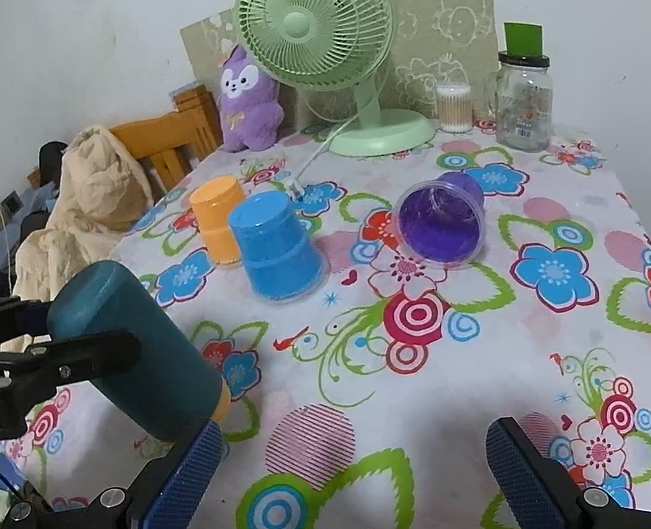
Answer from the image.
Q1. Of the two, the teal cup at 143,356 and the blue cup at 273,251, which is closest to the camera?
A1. The teal cup.

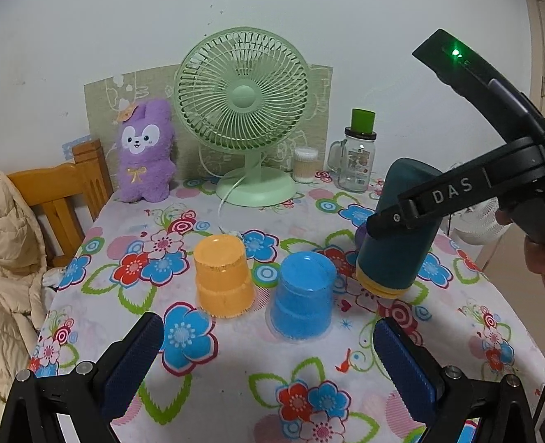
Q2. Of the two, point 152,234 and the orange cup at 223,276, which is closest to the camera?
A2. The orange cup at 223,276.

